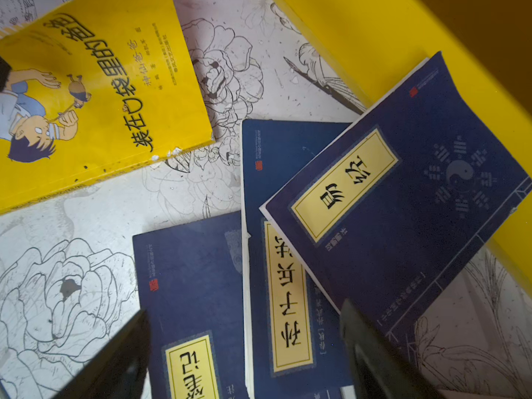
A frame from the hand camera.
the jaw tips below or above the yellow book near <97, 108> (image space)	below
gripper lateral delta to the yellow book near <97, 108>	12.7cm to the left
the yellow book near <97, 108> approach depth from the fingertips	14.7cm
